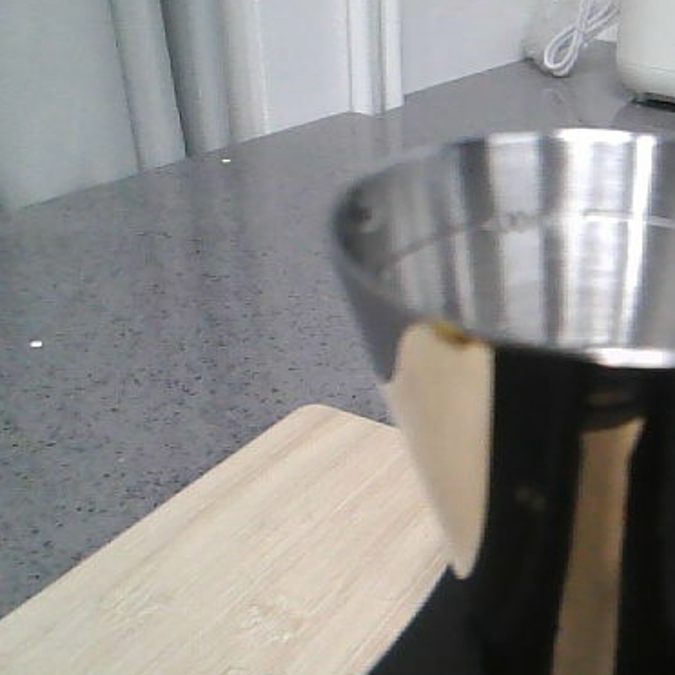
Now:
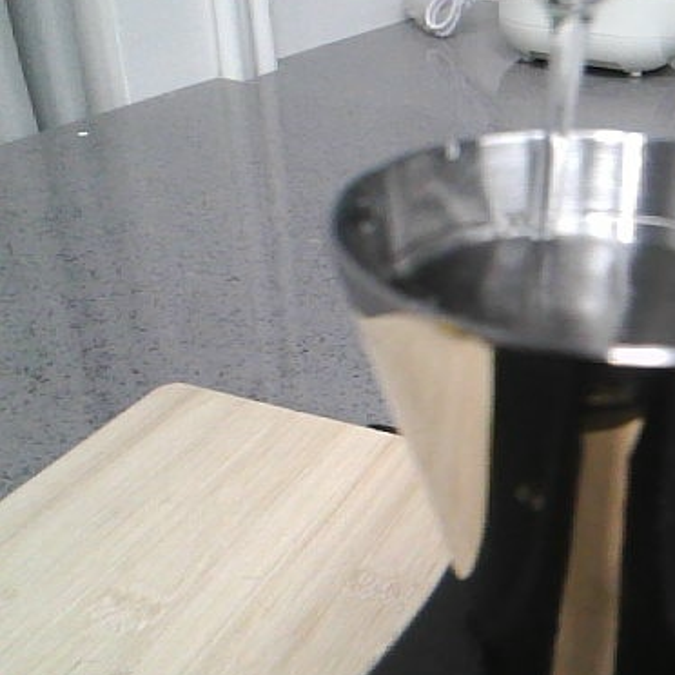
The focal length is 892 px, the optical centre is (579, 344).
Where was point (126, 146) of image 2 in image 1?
[265, 173]
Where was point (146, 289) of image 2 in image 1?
[284, 311]
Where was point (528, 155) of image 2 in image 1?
moved
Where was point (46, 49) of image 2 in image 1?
[198, 81]
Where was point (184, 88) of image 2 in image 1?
[318, 119]
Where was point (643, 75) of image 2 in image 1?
out of view
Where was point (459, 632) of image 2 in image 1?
on the gripper
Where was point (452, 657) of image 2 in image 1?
on the gripper
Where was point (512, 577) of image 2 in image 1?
on the gripper
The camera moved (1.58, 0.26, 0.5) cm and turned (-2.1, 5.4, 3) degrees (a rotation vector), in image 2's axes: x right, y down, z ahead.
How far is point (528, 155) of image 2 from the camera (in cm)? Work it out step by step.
Match in image 1: it moved, so can't triangulate
Estimated depth ~ 10.8 cm
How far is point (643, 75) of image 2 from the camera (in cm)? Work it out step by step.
Match in image 1: out of view, so can't triangulate
Estimated depth ~ 95.7 cm
